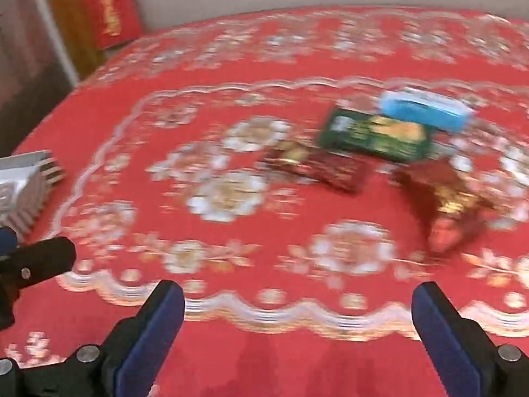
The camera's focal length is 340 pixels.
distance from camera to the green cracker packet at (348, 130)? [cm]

27.3 cm

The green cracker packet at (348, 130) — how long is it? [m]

0.091 m

